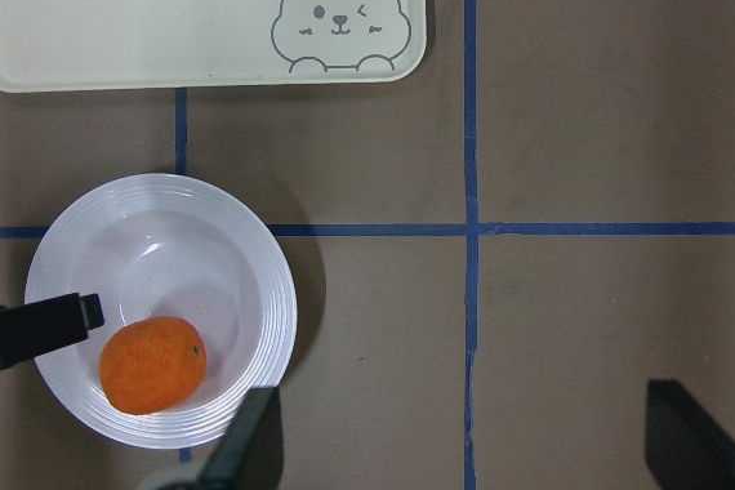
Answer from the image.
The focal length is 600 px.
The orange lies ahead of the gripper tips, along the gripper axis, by 0.27 m.
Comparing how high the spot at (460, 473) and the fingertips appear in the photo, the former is lower.
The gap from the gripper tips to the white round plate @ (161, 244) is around 0.41 m.
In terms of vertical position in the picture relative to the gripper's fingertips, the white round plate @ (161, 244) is further up.
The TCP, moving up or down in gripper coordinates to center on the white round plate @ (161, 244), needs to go 0.03 m down.
